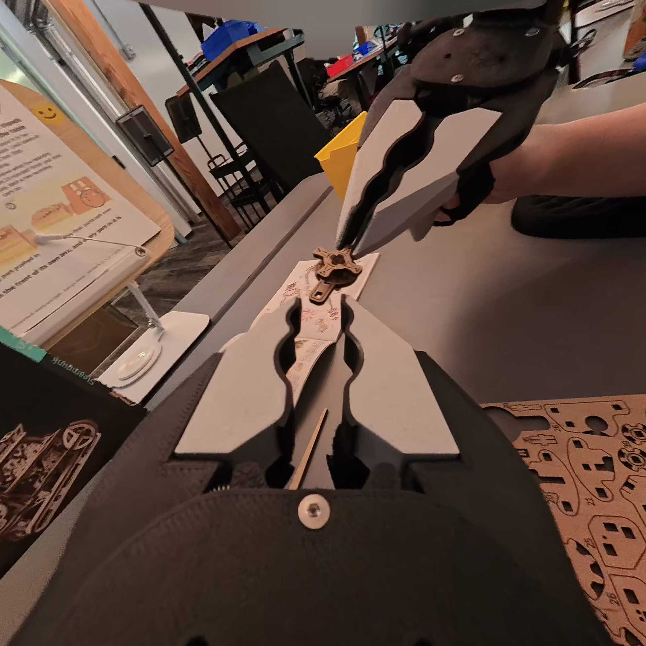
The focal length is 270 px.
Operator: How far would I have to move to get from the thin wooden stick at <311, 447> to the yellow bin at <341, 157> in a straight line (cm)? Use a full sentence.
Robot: The vector from the thin wooden stick at <311, 447> to the yellow bin at <341, 157> has a length of 44.0 centimetres.
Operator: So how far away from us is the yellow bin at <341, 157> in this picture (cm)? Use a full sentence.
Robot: The camera is separated from the yellow bin at <341, 157> by 44.7 centimetres.
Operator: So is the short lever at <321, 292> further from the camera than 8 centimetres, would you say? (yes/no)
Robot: Yes.
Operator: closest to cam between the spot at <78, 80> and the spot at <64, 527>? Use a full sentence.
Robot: The spot at <78, 80> and the spot at <64, 527> differ in depth, and the closer of them is the spot at <64, 527>.
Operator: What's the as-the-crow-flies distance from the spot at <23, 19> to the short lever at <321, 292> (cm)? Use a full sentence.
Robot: The 3D distance between the spot at <23, 19> and the short lever at <321, 292> comes to 502.1 centimetres.
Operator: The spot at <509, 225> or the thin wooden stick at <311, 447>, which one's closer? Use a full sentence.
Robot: Comparing the thin wooden stick at <311, 447> with the spot at <509, 225>, the nearer to the camera is the thin wooden stick at <311, 447>.
